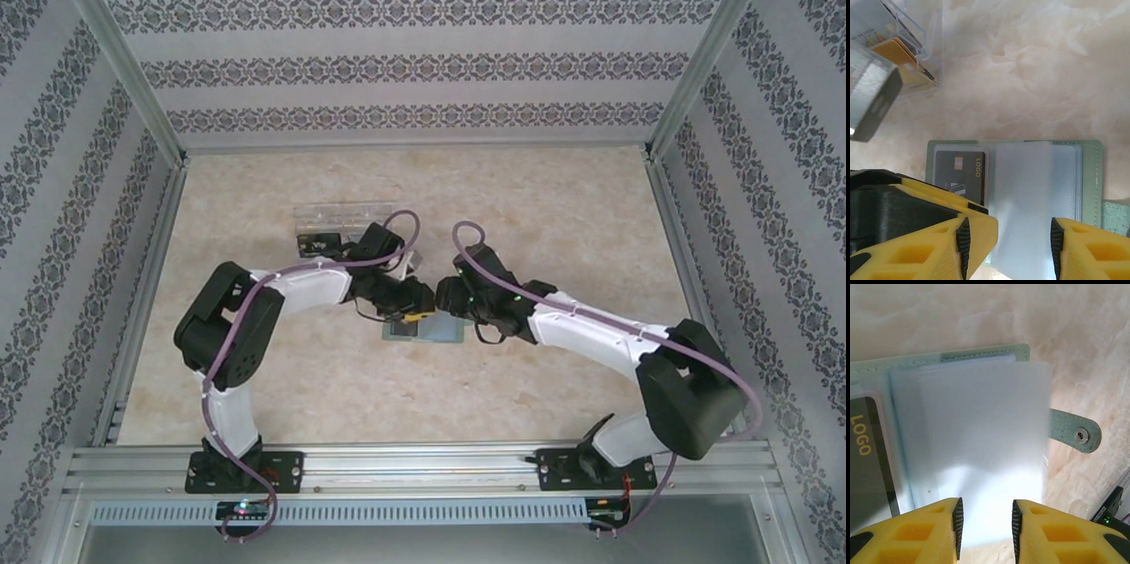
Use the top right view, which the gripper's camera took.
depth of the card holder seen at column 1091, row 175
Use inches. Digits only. 6.2
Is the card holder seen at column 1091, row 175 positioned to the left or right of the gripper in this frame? right
